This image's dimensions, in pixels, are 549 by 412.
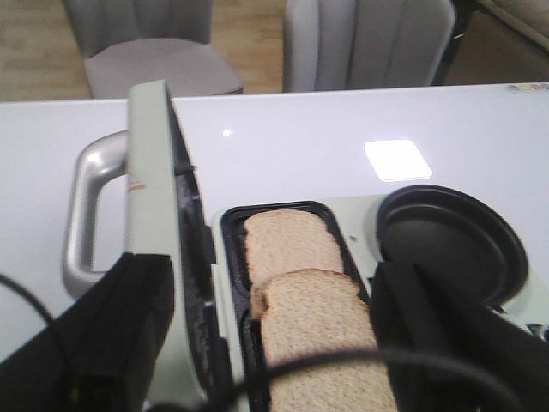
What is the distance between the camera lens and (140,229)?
0.236 metres

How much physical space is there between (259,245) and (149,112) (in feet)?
0.637

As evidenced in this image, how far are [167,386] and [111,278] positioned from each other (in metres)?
0.123

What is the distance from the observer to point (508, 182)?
678 mm

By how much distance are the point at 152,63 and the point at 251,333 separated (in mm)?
1212

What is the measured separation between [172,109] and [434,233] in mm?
338

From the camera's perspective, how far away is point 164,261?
105 mm

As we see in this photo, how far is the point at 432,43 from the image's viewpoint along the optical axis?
3.915 feet

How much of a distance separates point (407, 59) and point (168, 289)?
1.291 m

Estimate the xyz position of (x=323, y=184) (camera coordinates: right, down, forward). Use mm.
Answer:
(72, -4, 625)

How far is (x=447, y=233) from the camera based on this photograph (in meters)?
0.510

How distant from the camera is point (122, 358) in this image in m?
0.072

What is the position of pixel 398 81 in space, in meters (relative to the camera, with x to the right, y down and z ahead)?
(0.383, -0.326, 1.314)

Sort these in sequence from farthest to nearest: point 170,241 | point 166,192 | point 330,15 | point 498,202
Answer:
point 330,15 > point 498,202 > point 166,192 > point 170,241

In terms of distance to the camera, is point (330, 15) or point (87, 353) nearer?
point (87, 353)

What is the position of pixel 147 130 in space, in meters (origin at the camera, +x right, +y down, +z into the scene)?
(-0.090, -0.040, 0.298)

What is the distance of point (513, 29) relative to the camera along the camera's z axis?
4.941 ft

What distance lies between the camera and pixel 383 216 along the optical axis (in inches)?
19.02

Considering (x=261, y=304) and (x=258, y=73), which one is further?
(x=258, y=73)

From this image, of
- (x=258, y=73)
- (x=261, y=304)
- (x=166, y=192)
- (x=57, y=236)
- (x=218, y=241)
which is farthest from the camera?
(x=258, y=73)

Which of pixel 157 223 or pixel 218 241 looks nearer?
pixel 157 223

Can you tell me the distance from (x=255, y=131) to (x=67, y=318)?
0.632 meters

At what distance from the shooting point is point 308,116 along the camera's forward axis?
75.0cm
